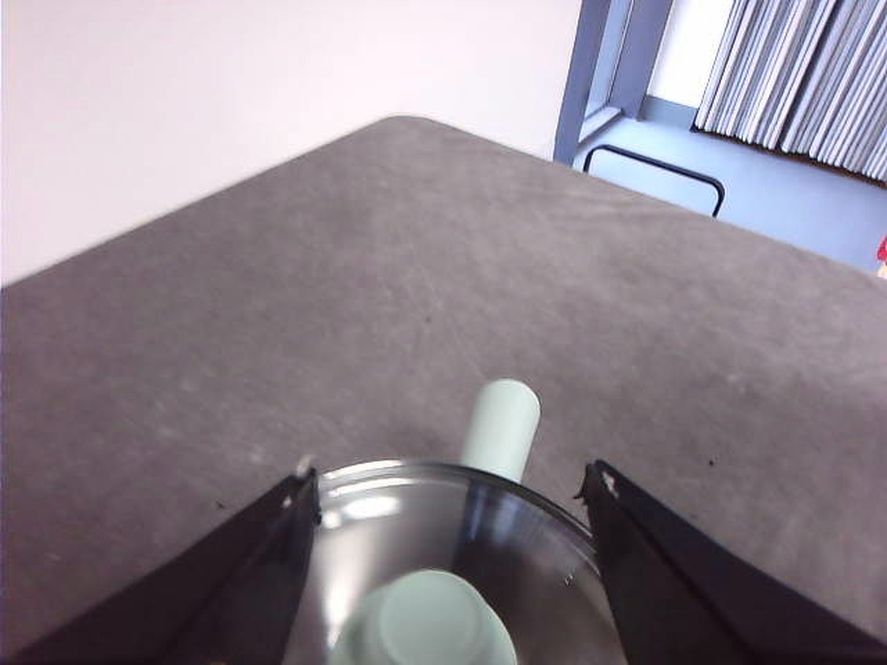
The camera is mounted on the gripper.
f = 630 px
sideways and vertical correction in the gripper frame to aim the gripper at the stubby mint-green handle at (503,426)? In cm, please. 2.2 centimetres right and 7.1 centimetres down.
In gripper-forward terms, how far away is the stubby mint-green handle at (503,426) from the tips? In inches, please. 6.0 inches.
